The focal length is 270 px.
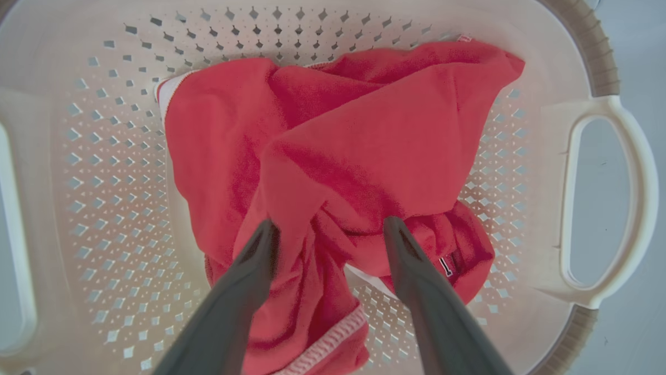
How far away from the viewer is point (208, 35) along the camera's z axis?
14.6 cm

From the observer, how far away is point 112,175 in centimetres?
18.0

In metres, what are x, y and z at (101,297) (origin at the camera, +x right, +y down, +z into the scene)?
(-0.147, 0.070, 0.167)

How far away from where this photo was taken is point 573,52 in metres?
0.12

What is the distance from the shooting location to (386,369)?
17.8 centimetres

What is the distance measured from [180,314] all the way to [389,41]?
240mm

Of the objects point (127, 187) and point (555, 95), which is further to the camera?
point (127, 187)

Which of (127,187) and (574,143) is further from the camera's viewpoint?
(127,187)

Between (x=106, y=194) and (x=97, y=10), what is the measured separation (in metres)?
0.12

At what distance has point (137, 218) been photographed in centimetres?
19.9

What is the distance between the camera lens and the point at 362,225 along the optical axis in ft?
0.42

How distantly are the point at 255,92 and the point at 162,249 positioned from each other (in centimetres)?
15.5

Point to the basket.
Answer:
[603,204]

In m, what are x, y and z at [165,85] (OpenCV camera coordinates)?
(-0.110, -0.067, 0.172)

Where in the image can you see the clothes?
(336, 148)

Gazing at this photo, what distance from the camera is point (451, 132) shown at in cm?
13.2

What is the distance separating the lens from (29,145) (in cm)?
13.1

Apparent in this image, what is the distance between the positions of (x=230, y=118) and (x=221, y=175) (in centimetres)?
3.1
